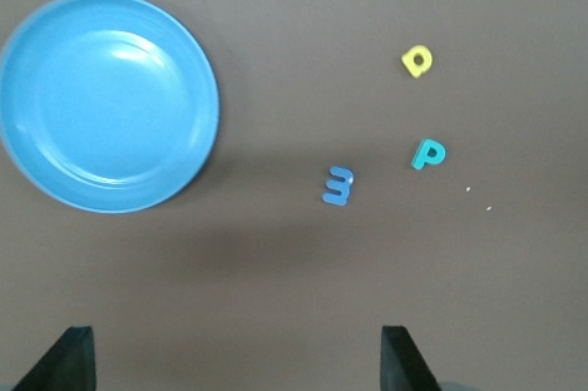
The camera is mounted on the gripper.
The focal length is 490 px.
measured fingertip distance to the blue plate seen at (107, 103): 0.338 meters.
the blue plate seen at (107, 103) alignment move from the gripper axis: 0.141 meters left / 0.083 meters up.
